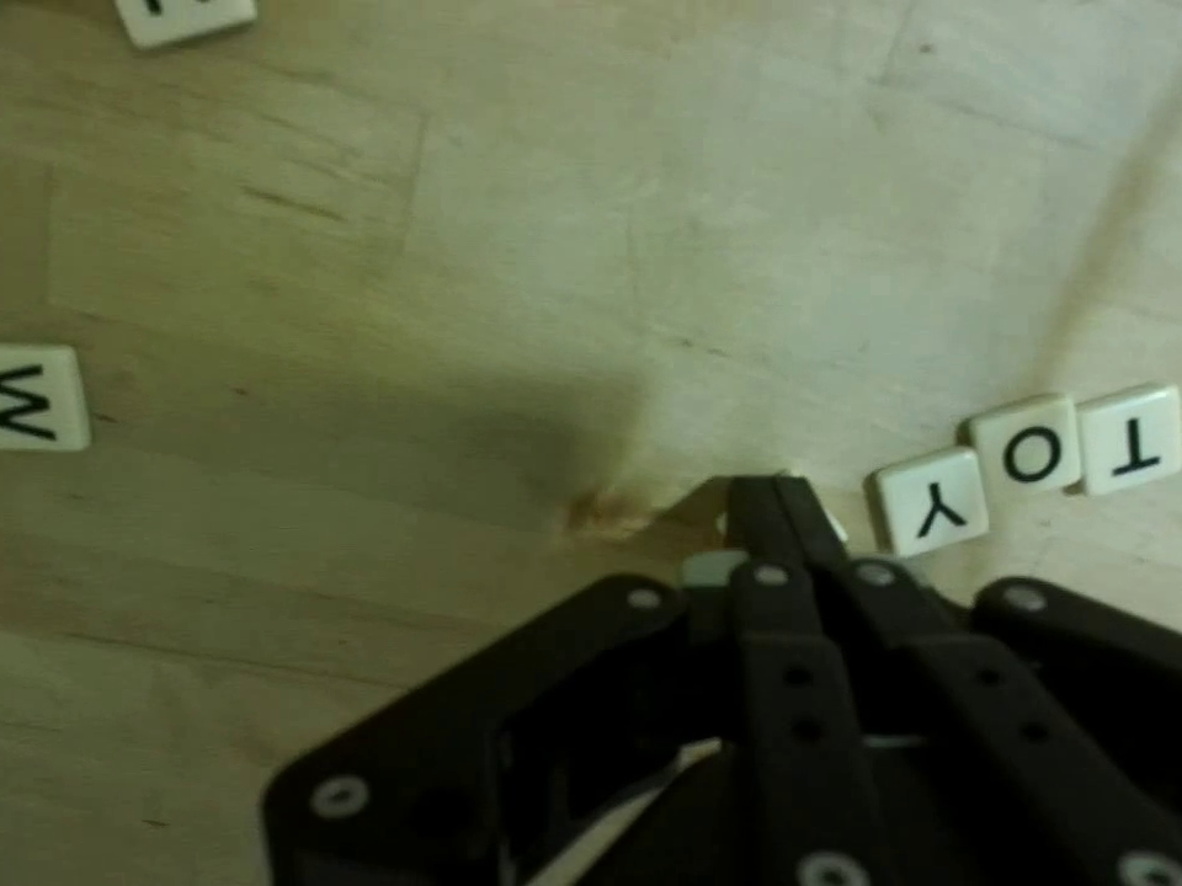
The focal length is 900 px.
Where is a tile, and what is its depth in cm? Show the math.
Pixel: (931, 487)
Edge pixels: (883, 514), (983, 489)
Size in pixels = √((983 − 883)² + (514 − 489)²) = 103 px
Physical size ≈ 1.9 cm
Distance = focal length × physical size / size in pixels = 900 × 1.9 / 103 = 16.6 cm
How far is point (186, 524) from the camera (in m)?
0.171
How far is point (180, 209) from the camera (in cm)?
14.8
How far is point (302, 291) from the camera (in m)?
0.154
